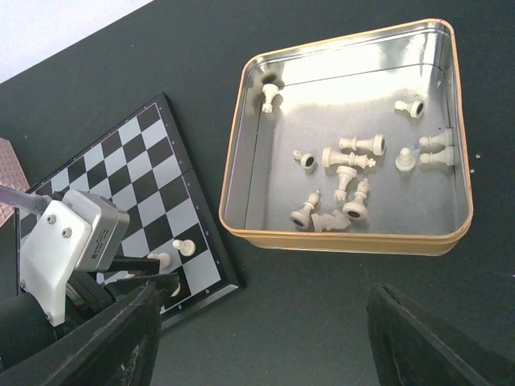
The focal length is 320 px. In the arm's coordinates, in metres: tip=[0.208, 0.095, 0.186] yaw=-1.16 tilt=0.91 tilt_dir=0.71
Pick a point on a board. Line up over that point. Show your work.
Board: at (138, 166)
Going straight down, the gripper lands at: (344, 319)
Gap right in the image ≈ -0.223 m
Gap up in the image ≈ 0.172 m
Image right, in the arm's axes = (cos(yaw), sin(yaw)) = (cos(-1.16), sin(-1.16)) = (0.399, -0.917)
Image up, in the arm's axes = (-sin(yaw), cos(yaw)) = (0.917, 0.399)
Move = gap right × image right + gap up × image up = -0.223 × (0.399, -0.917) + 0.172 × (0.917, 0.399) = (0.069, 0.273) m
Target = tip + move = (0.208, 0.095) + (0.069, 0.273) = (0.277, 0.368) m
Length of the move = √(0.069² + 0.273²) = 0.282 m
Lined up to begin with (within 0.02 m)? 0.282 ≥ 0.02, so no
